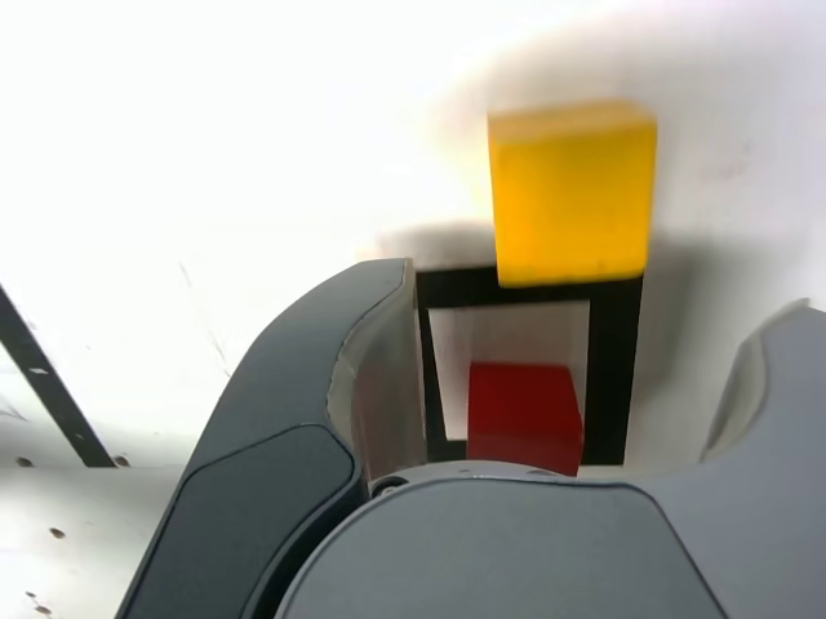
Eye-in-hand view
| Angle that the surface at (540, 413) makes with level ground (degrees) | 90 |
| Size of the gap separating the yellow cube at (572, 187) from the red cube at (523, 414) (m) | 0.057 |
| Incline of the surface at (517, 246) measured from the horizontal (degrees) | 1 |
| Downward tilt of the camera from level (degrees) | 58 |
